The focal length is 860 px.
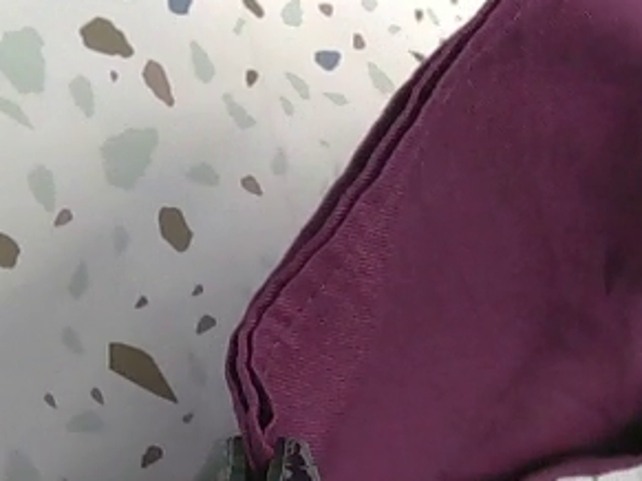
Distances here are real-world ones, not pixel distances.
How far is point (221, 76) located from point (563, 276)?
0.200 metres

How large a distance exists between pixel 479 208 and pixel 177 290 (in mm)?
154

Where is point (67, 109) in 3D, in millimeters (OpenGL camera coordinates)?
(-95, 49, -326)

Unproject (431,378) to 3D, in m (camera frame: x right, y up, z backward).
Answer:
(0.029, -0.036, -0.223)

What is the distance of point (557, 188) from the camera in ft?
0.733

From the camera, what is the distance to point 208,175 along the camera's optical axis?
36.1 cm

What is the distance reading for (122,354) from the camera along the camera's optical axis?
1.007 ft

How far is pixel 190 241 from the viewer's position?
344 mm

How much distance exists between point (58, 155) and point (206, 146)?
0.069m

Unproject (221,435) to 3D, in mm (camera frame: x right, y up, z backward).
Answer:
(-38, -75, -323)

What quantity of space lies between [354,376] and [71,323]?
14.3 cm

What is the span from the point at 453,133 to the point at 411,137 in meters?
0.018

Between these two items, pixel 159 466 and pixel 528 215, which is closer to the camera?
pixel 528 215

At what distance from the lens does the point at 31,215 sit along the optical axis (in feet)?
0.989

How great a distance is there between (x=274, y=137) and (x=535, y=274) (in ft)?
0.611

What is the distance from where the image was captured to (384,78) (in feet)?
1.531

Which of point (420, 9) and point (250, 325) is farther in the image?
point (420, 9)

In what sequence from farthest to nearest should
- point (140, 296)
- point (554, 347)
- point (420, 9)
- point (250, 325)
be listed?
point (420, 9) → point (140, 296) → point (554, 347) → point (250, 325)

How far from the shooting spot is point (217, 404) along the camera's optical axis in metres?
0.326

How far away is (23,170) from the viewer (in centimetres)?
30.5

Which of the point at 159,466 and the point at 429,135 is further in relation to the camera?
the point at 159,466

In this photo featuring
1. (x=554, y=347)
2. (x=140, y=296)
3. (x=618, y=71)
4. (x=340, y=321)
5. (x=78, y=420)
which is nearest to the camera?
(x=340, y=321)

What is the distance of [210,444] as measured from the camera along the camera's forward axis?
0.319m
